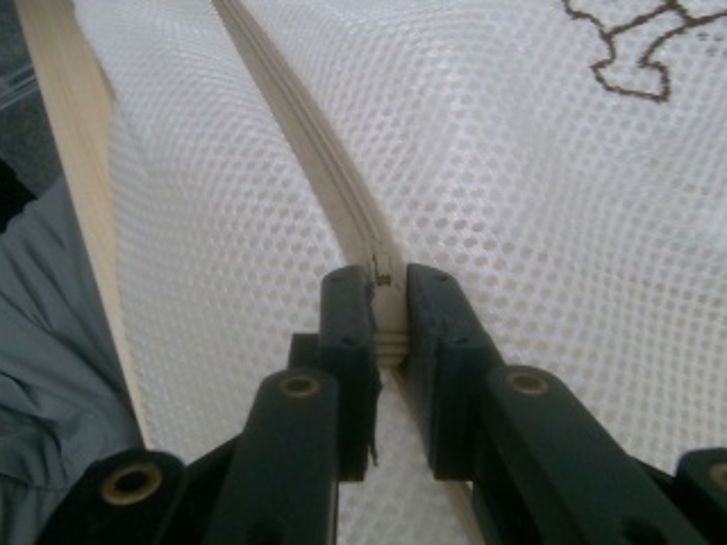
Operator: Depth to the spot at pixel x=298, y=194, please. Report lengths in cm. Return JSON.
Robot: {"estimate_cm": 12.7}
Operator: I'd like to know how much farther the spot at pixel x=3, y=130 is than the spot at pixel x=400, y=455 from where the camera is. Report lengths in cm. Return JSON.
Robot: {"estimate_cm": 105.6}
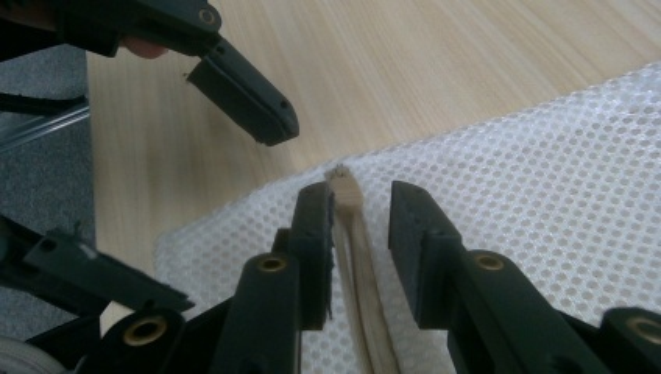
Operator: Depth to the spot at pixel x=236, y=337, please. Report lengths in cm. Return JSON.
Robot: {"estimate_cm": 4.9}
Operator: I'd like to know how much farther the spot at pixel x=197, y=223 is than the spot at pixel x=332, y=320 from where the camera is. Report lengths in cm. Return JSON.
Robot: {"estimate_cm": 2.5}
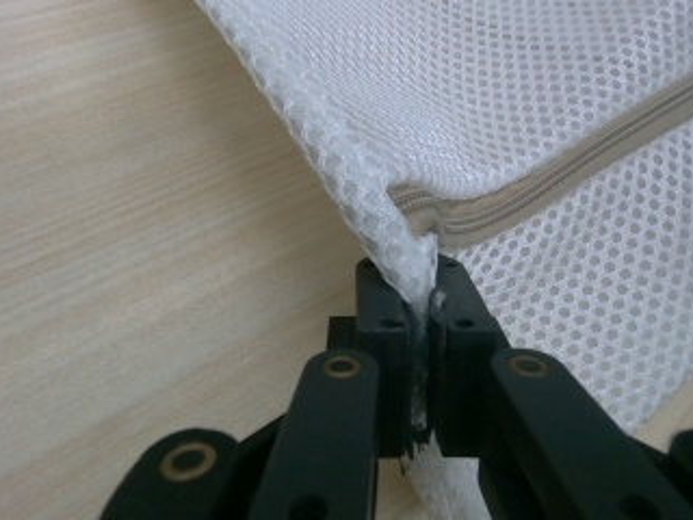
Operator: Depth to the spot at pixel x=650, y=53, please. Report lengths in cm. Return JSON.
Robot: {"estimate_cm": 15.3}
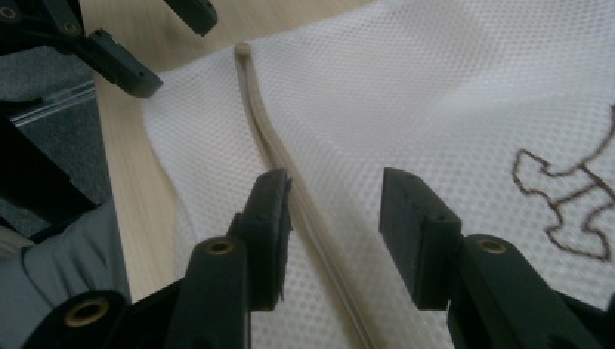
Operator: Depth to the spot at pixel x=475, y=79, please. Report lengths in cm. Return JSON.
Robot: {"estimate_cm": 19.6}
